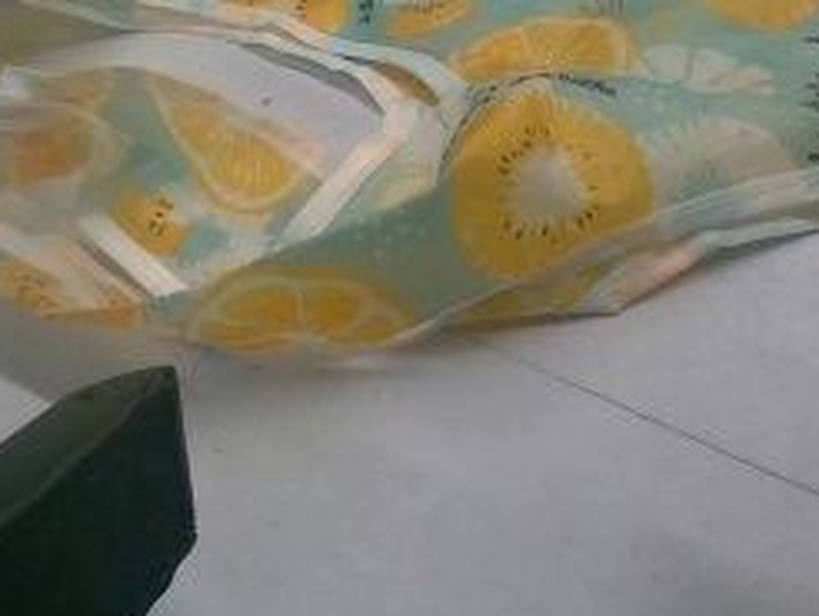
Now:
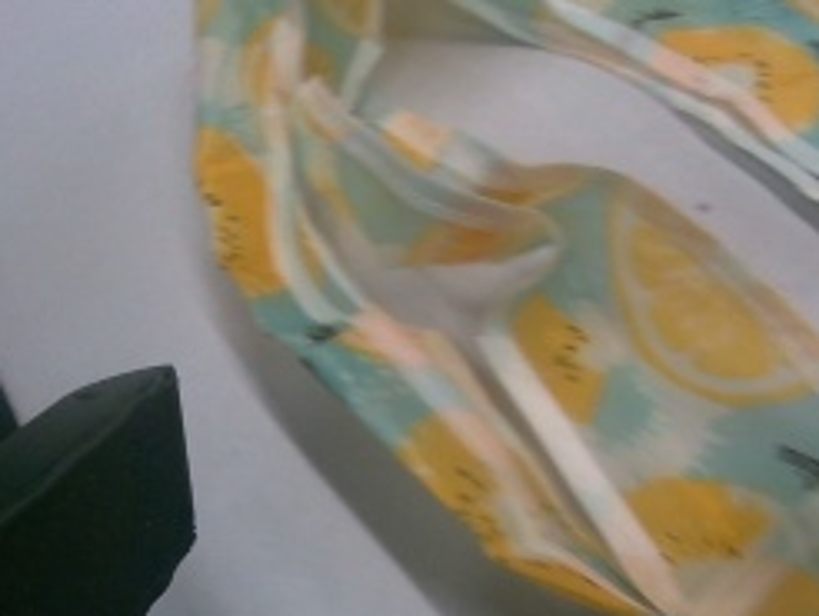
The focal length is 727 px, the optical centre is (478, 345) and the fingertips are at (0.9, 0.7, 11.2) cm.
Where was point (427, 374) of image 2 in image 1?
[11, 237]
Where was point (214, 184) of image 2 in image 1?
out of view
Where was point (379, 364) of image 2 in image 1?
out of view
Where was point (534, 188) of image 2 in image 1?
[77, 96]
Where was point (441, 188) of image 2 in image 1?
out of view
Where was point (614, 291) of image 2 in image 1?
[189, 168]
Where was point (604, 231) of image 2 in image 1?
[160, 122]
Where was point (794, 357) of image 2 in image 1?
[298, 160]
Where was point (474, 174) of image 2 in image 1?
[22, 94]
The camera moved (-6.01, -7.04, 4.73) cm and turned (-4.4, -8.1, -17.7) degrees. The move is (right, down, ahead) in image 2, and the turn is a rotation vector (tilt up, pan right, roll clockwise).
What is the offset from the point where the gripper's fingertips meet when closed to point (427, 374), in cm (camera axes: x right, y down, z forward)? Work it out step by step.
Match in image 1: (11, 237)
Lens distortion: small
With the camera's turn undone = (11, 237) rotated by (4.4, 8.1, 17.7) degrees = (194, 74)
Parallax in y = 74 - 374 = -300 px
Pixels from centre = 74 - 345 = -271 px
Depth = (focal length * move down - pixels from centre * move ahead) / parallax = (727 * (-7.04) - (-271) * 4.73) / (-300) = (-5118.08 - (-1281.83)) / (-300) = -3836.25 / (-300) = 12.8 cm
Right of the camera = (x - centre x) * depth / focal length = (427 - 478) * 12.8 / 727 = -0.9 cm
Down from the camera = (y - centre y) * depth / focal length = (374 - 345) * 12.8 / 727 = 0.5 cm
Offset = (right, down, depth) - fingertips = (-0.9, 0.5, 12.8) - (0.9, 0.7, 11.2) = (-1.8, -0.2, 1.6) cm
If I closed now, would that point be between the fingertips? no
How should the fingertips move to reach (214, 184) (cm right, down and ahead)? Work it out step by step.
Match in image 1: out of view, so can't triangulate
Estimated depth ~ 15.5 cm
Right of the camera = (x - centre x) * depth / focal length = (214 - 478) * 15.5 / 727 = -5.6 cm
Down from the camera = (y - centre y) * depth / focal length = (184 - 345) * 15.5 / 727 = -3.4 cm
Offset = (right, down, depth) - fingertips = (-5.6, -3.4, 15.5) - (0.9, 0.7, 11.2) = (-6.5, -4.1, 4.3) cm
If I closed now, would that point be between the fingertips? no
